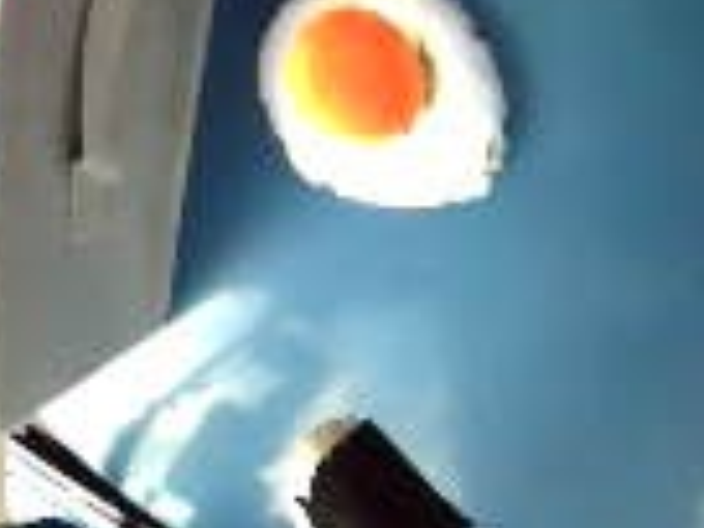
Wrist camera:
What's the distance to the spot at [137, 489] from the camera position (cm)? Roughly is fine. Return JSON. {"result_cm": 28}
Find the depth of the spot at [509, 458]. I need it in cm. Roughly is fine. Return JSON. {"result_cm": 26}
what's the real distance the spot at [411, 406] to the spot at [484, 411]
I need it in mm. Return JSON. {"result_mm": 48}
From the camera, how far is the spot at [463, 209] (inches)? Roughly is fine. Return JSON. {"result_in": 9}
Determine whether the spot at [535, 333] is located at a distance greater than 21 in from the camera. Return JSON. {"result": false}
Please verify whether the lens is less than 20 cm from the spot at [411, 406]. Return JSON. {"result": false}
